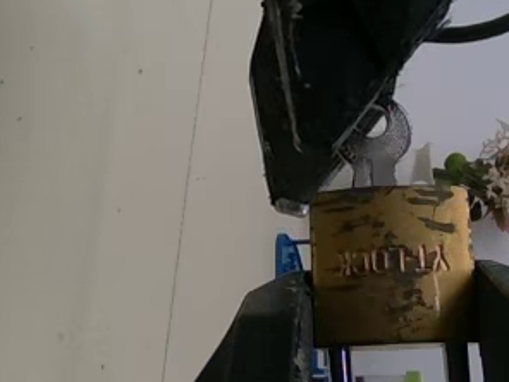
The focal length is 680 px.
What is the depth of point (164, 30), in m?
0.362
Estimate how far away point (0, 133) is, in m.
0.228
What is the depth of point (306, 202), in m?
0.114
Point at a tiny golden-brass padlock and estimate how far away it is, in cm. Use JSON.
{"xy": [392, 262], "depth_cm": 9.8}
